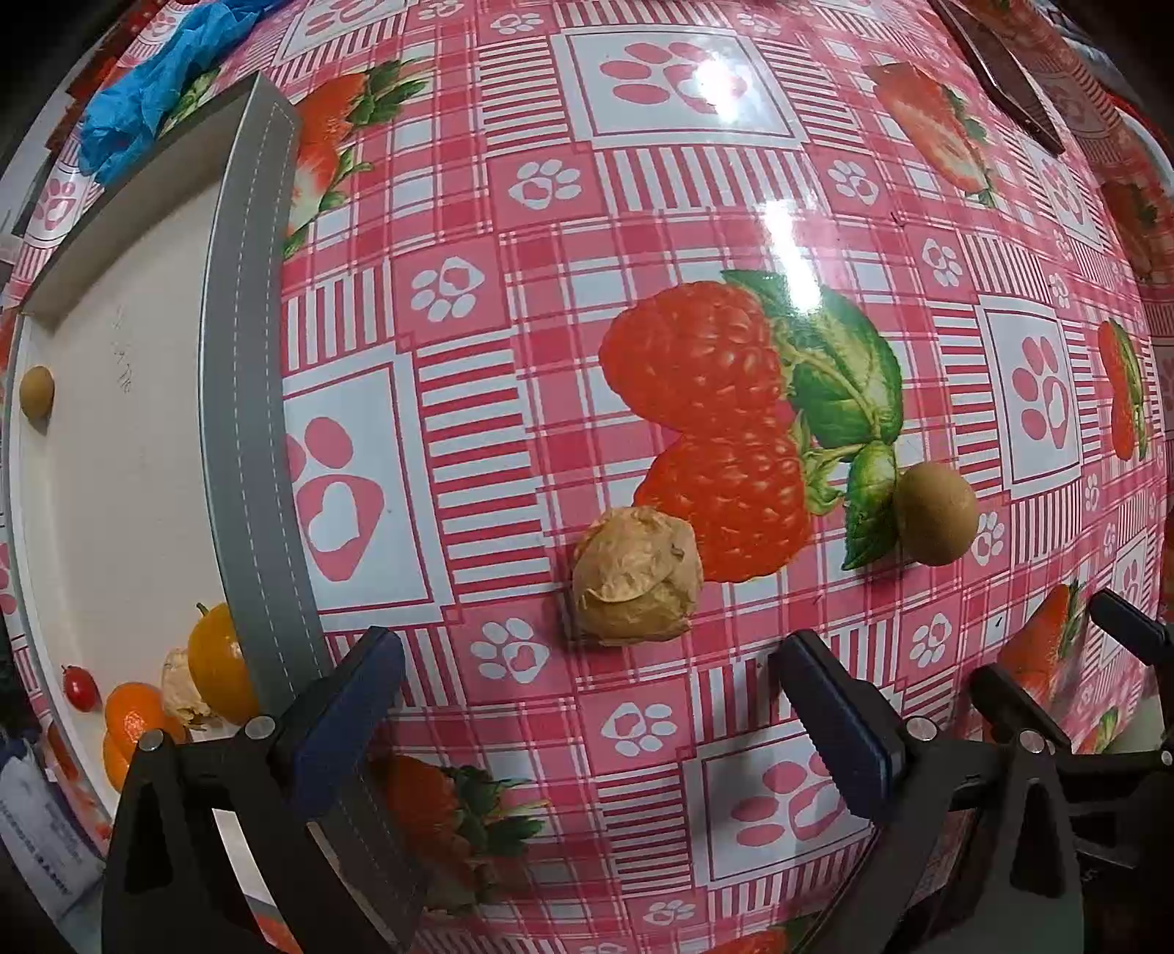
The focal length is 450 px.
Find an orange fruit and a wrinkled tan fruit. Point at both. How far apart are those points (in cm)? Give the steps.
Orange fruit: at (217, 664), depth ≈ 7.8 cm
Wrinkled tan fruit: at (636, 577), depth ≈ 9.1 cm
Difference across the image ≈ 10.4 cm
Depth difference = 9.1 - 7.8 = 1.3 cm
Total distance = √(difference across the image² + depth difference²) = √(10.4² + 1.3²) = 10.5 cm
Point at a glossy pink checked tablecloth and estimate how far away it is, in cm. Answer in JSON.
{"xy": [513, 243], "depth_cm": 10.3}
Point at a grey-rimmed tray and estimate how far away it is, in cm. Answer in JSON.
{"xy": [243, 439], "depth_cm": 8.5}
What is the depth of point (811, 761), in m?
0.114
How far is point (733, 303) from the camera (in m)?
0.105
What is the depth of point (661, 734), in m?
0.112
